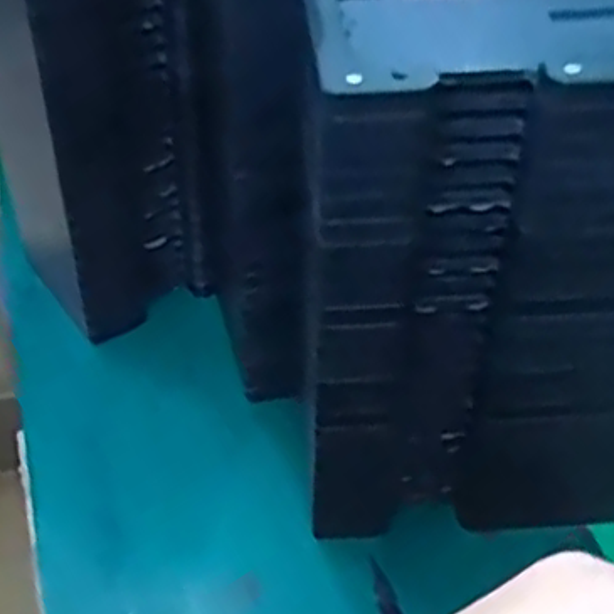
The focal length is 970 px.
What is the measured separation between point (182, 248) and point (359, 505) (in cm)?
23.4

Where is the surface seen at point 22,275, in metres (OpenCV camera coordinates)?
(-0.220, -0.024, 0.748)

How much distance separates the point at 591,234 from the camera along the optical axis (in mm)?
416

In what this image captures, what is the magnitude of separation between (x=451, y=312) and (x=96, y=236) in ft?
0.948

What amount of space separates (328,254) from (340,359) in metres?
0.065

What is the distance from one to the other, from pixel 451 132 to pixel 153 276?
34.3 centimetres

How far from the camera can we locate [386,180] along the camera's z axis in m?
0.403

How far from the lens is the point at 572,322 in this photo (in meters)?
0.451

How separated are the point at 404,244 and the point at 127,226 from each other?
0.301 m

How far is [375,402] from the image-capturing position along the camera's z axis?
491 millimetres

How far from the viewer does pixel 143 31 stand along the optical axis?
59.5cm

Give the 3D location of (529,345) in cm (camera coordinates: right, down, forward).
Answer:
(10.8, 1.9, 47.6)

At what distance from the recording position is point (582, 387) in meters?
0.497

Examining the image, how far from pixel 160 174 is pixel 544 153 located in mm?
336

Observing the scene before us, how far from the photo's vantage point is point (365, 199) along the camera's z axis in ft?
1.331

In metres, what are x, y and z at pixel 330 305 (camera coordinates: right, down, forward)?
(0.010, 0.000, 0.442)

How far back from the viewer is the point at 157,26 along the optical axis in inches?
23.53

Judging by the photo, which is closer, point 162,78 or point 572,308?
point 572,308

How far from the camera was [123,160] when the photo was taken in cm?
65.3
